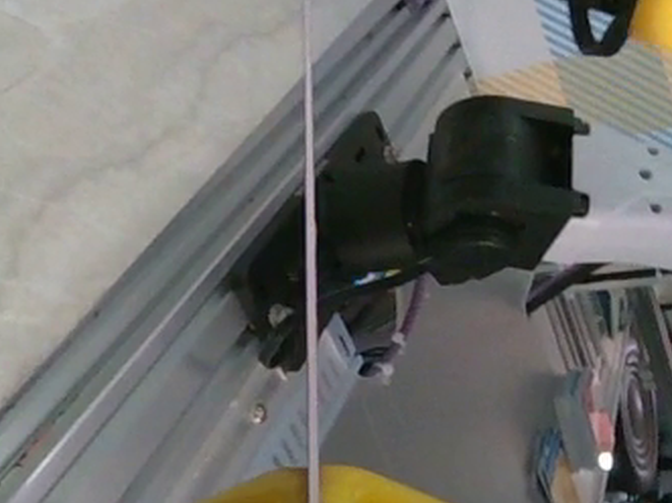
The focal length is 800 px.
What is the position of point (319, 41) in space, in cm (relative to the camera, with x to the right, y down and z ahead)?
(-1.1, -13.8, 51.9)

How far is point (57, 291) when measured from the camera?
1.049ft

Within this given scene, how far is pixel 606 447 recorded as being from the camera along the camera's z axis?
0.873 meters

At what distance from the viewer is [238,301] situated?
0.419m

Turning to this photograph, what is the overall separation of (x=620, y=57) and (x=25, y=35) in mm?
520

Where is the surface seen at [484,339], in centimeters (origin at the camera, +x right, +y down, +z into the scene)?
(12.8, 7.6, 70.5)

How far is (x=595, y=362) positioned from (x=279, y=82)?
2.256ft

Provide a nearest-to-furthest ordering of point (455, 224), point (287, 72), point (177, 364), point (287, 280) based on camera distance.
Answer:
point (177, 364), point (455, 224), point (287, 280), point (287, 72)

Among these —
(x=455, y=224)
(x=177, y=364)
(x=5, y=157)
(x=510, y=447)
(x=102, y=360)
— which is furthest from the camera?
(x=510, y=447)

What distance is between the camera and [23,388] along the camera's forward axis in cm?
30.2

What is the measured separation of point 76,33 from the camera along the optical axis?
13.41 inches

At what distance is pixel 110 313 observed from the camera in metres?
0.343

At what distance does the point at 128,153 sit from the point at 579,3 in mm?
233

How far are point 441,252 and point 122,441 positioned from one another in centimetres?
18.0

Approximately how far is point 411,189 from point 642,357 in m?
0.960

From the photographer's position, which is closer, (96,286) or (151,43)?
(96,286)

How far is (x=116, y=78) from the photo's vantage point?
359mm

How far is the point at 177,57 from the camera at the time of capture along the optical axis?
0.396m

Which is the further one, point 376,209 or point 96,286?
point 376,209

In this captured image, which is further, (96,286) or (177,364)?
(177,364)

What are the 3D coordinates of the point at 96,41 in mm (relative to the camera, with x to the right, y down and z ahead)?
(-108, -94, 350)

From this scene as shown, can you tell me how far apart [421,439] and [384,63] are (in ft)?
0.911

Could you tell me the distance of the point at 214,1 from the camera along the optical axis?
1.401ft
